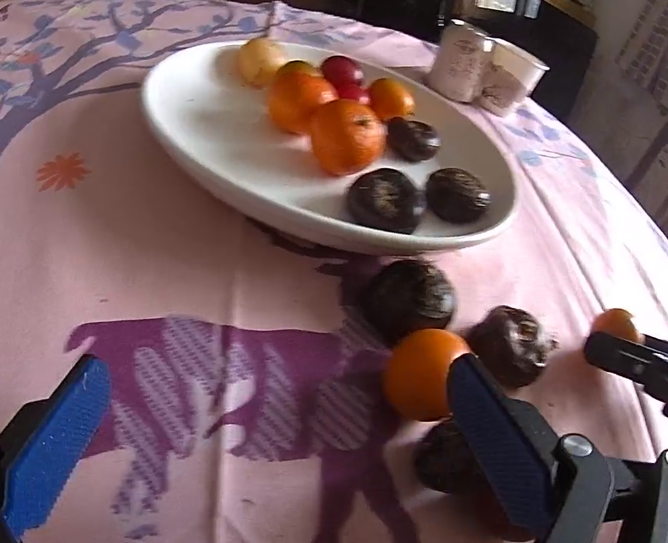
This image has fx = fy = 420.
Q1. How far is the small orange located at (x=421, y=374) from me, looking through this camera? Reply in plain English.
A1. Depth: 147mm.

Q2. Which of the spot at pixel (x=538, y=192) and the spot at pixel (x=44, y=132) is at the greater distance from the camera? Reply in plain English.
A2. Probably the spot at pixel (x=538, y=192).

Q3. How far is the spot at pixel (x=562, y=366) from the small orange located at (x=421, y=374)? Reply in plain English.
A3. Close to 121mm.

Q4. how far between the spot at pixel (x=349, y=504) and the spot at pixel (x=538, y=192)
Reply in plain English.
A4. It's about 321mm.

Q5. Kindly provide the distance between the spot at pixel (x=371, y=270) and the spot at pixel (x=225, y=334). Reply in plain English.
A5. Best guess: 85mm.

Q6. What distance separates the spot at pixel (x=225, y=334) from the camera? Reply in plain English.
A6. That's 164mm.

